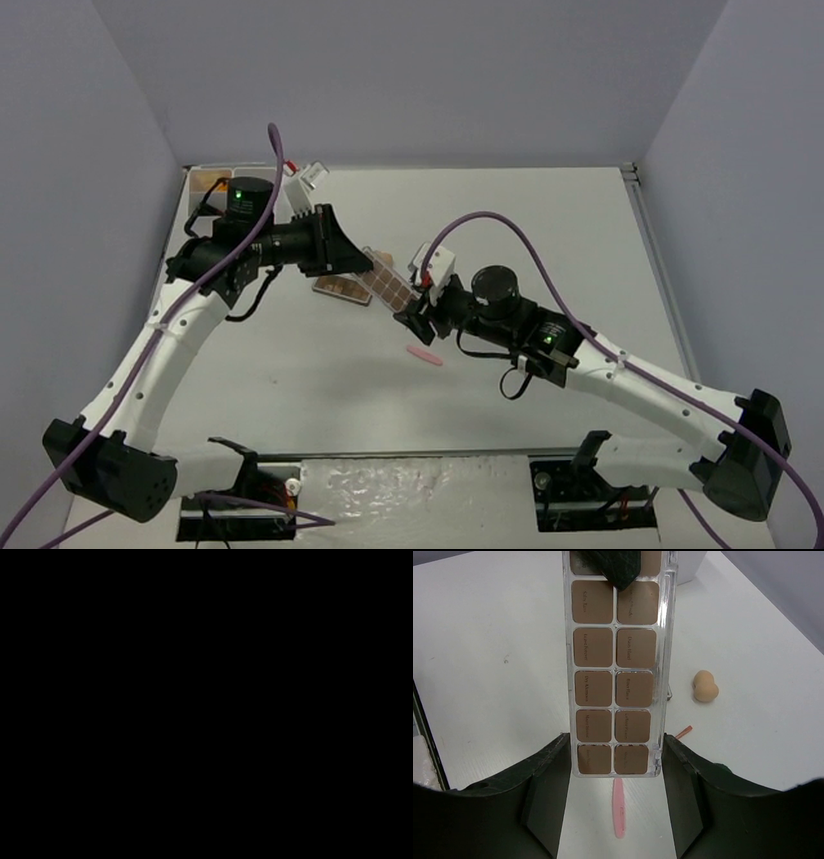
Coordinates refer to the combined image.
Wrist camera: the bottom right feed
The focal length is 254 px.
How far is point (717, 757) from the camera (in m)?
0.395
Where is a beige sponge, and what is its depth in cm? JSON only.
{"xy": [705, 686], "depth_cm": 40.8}
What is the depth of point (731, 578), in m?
0.572
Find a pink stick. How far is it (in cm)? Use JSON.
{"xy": [618, 810], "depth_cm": 34.7}
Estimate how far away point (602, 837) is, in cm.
33.3
